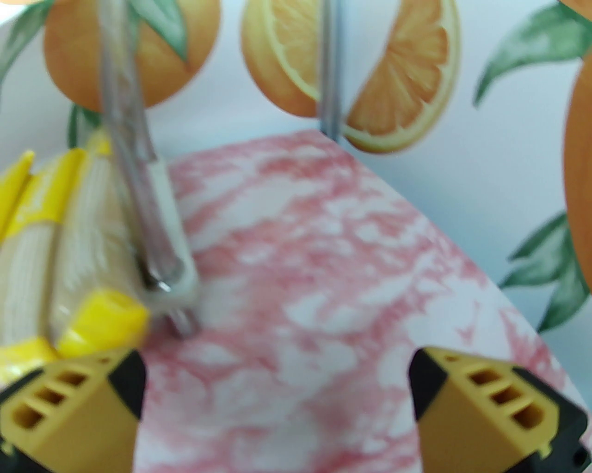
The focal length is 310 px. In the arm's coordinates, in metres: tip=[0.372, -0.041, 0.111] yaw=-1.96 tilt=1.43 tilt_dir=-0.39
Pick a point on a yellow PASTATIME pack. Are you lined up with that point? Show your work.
Yellow PASTATIME pack: pixel (44, 201)
Going straight down, the gripper lands at: (284, 444)
Error right in the image: about -0.189 m
Error up in the image: about 0.124 m
Image right, in the arm's axes = (cos(yaw), sin(yaw)) = (cos(-1.96), sin(-1.96)) = (-0.379, -0.925)
Image up, in the arm's axes = (-sin(yaw), cos(yaw)) = (0.925, -0.379)
Move = error right * image right + error up * image up = -0.189 * (-0.379, -0.925) + 0.124 * (0.925, -0.379) = (0.186, 0.128) m
Target = tip + move = (0.372, -0.041) + (0.186, 0.128) = (0.558, 0.087) m
Distance to move = sqrt(0.186^2 + 0.128^2) = 0.226 m
Lined up (within 0.02 m)? 0.226 >= 0.02, so no
